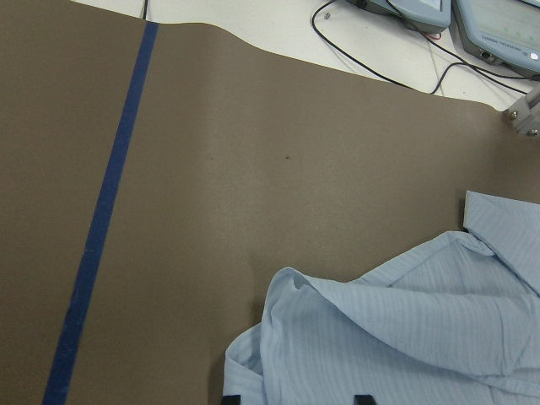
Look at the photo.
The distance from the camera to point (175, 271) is 235 millimeters.
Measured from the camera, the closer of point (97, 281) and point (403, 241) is point (97, 281).
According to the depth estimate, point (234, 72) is 333 millimeters from the camera.
